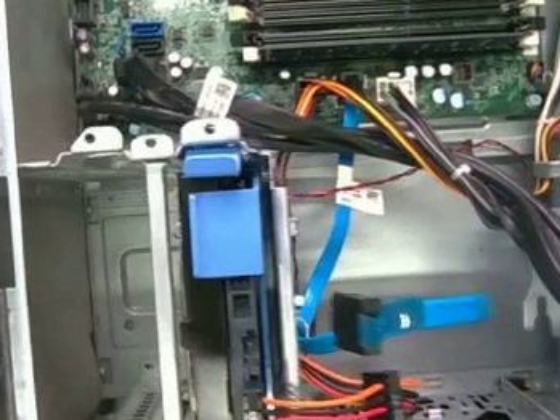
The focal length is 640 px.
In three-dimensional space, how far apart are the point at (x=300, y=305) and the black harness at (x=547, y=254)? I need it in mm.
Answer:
103 millimeters
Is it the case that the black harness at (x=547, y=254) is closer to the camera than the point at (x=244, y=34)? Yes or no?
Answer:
yes
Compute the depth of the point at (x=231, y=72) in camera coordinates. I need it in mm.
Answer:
330 millimeters
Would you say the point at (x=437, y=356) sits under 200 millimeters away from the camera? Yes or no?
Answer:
no
